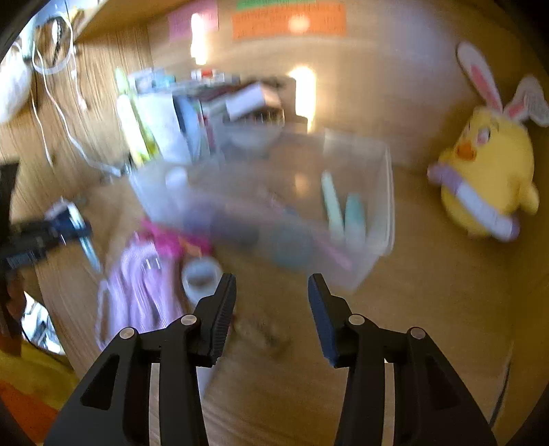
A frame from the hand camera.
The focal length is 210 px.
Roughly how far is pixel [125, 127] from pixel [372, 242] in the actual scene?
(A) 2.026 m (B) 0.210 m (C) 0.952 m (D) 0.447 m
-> D
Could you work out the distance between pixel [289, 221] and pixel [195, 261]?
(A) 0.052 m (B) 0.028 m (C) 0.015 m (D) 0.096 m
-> D
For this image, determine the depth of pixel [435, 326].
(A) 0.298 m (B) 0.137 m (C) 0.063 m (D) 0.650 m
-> B
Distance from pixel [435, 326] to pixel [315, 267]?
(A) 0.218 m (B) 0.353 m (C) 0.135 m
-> C
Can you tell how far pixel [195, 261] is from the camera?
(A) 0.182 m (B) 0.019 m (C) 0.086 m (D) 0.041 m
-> A
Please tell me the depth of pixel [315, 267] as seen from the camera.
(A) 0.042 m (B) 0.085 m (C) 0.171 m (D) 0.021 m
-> C
